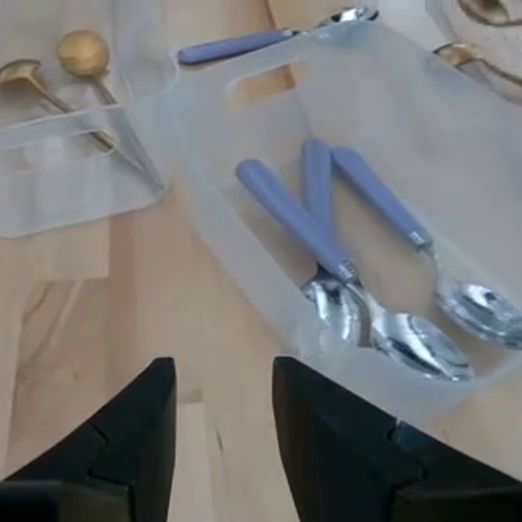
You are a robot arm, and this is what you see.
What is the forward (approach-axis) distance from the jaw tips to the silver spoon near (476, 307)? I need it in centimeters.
Approximately 15.0 centimeters.

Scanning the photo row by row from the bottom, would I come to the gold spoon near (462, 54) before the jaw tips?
No.

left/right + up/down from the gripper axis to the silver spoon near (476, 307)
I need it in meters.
You'd move 0.141 meters right and 0.047 meters down.

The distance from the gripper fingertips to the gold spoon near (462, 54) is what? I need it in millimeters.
Around 434 millimeters to the gold spoon near (462, 54).

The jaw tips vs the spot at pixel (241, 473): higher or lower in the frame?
The jaw tips are higher in the frame.

